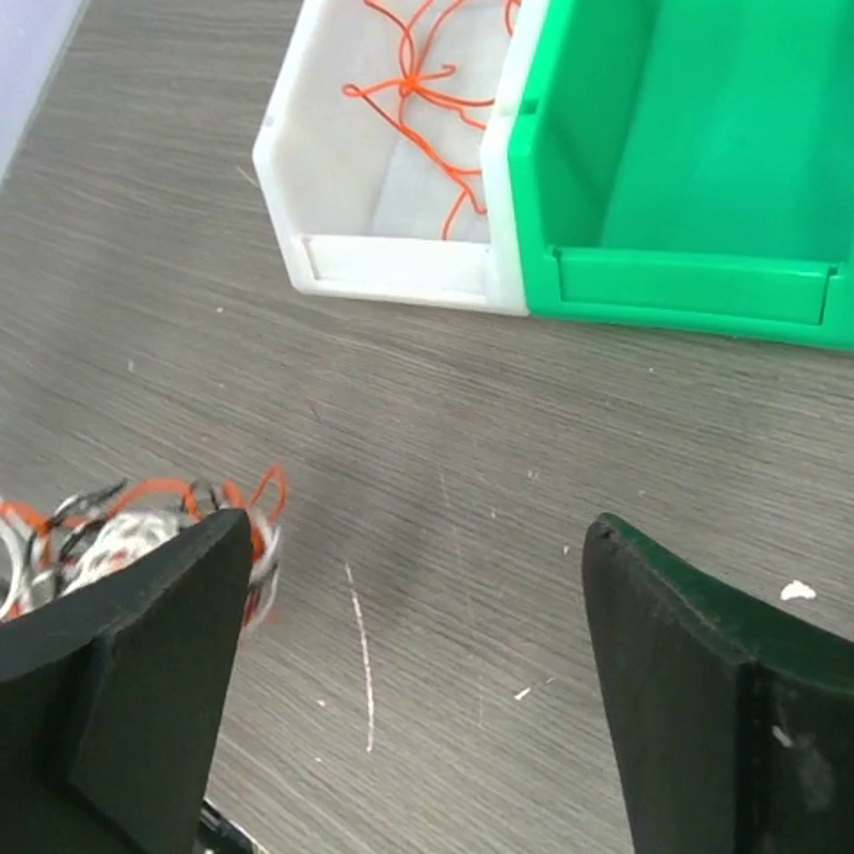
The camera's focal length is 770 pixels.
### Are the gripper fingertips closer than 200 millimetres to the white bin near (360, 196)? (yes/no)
no

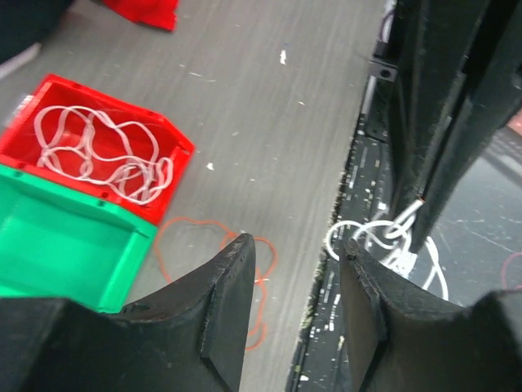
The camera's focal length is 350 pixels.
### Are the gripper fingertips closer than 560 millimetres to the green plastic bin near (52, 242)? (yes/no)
yes

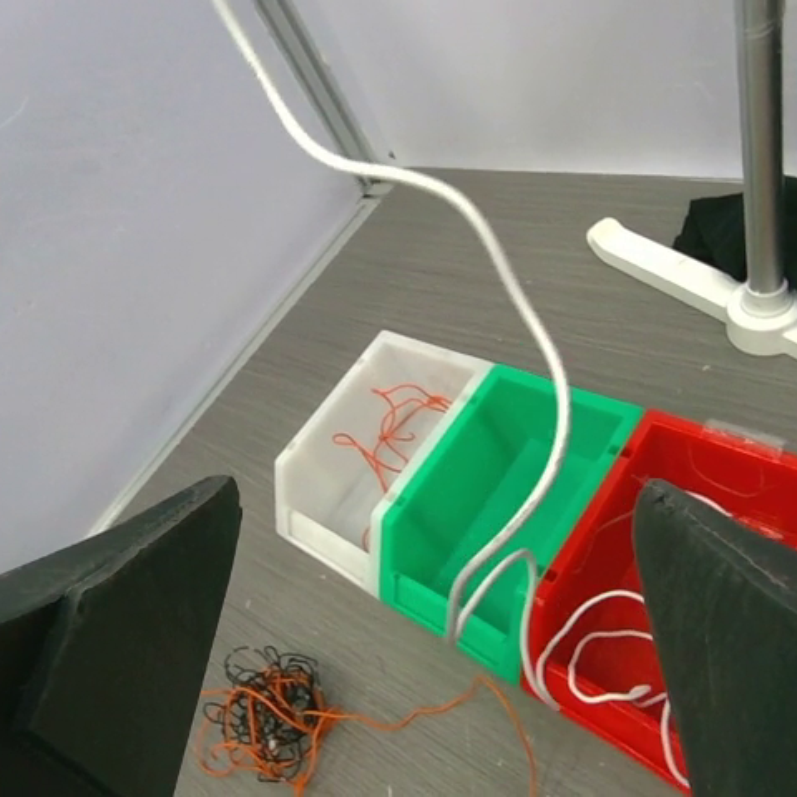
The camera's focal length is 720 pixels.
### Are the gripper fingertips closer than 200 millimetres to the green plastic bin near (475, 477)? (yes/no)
no

